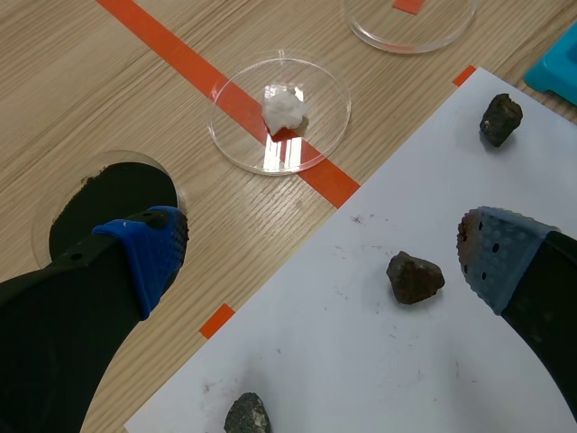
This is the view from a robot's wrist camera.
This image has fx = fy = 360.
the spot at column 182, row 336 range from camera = 0.187 m
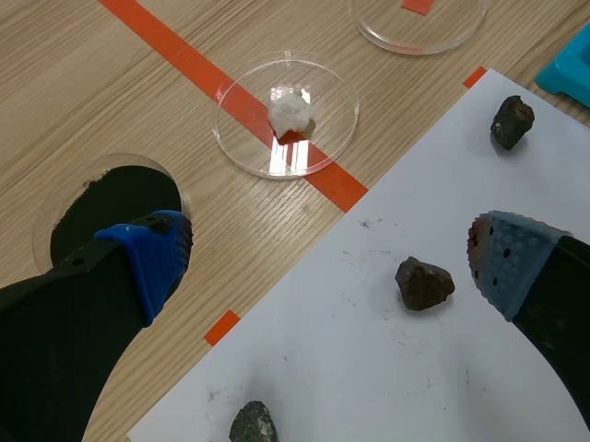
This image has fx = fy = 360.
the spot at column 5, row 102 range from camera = 0.254 m
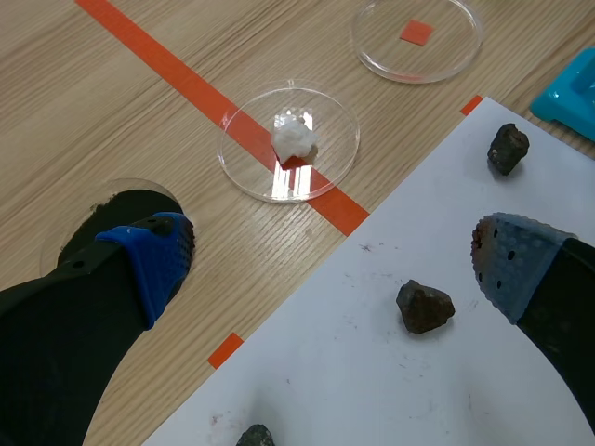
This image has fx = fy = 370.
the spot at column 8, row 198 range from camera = 0.241 m
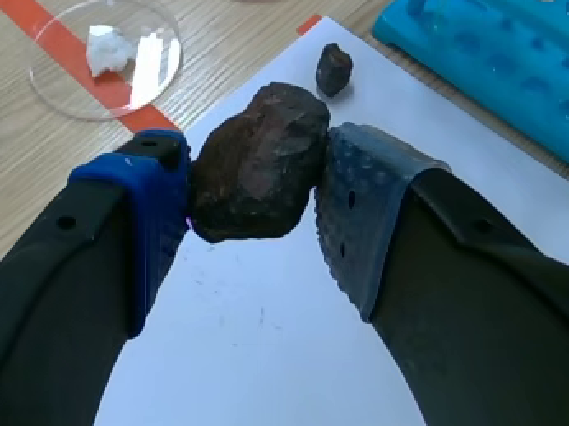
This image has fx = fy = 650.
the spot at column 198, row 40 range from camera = 0.375 m
